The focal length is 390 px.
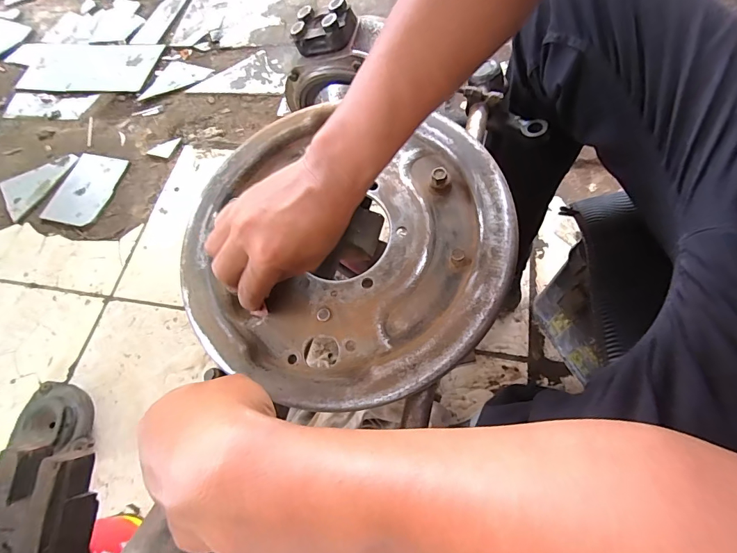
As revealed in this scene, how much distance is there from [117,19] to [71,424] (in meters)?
1.16

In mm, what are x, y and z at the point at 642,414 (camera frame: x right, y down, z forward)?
(160, 81, 226)

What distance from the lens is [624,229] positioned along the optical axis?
0.48m

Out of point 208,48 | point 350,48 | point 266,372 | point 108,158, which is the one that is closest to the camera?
point 266,372

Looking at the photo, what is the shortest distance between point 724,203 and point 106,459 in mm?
854

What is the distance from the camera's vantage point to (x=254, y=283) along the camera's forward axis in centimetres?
28.4

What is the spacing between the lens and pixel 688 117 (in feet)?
1.15

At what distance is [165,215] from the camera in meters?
0.83

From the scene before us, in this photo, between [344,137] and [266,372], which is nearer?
[344,137]

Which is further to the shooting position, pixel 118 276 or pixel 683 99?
pixel 118 276

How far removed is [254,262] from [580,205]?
0.46 m

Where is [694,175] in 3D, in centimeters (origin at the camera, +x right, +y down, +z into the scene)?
(28.9, -9.0, 34.3)

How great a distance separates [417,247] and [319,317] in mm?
106

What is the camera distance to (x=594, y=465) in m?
0.14

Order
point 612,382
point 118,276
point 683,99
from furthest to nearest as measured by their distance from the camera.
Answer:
point 118,276 > point 683,99 > point 612,382

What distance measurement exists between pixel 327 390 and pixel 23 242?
0.87 m

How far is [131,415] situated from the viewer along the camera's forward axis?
65.2 cm

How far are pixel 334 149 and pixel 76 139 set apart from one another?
3.244 feet

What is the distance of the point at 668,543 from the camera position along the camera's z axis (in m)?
0.12

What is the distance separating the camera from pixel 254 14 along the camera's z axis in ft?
3.67

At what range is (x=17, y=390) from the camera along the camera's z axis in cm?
67.5

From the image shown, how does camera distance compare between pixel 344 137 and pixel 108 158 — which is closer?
pixel 344 137

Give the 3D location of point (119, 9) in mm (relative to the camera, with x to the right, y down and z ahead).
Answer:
(-748, -802, 1163)
